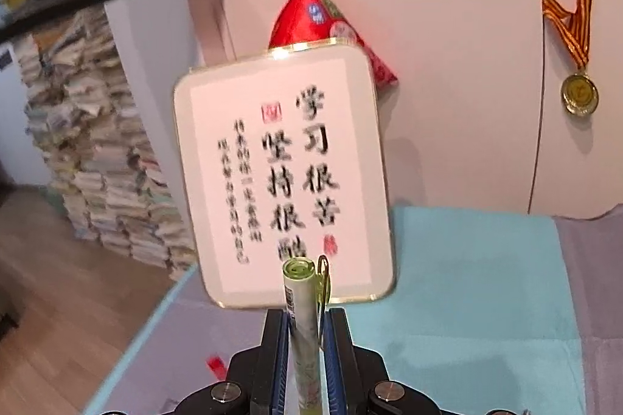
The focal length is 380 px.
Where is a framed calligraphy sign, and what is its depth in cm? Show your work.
Location: (278, 132)
Endpoints: (186, 189), (382, 165)
Size in pixels = sqrt((382 - 186)**2 + (189 - 165)**2) = 197 px
Physical size ~ 18.8 cm
Distance = focal length * physical size / size in pixels = 380 * 18.8 / 197 = 36.3 cm
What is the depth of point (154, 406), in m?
0.292
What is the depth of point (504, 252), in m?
0.362
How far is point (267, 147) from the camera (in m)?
0.335
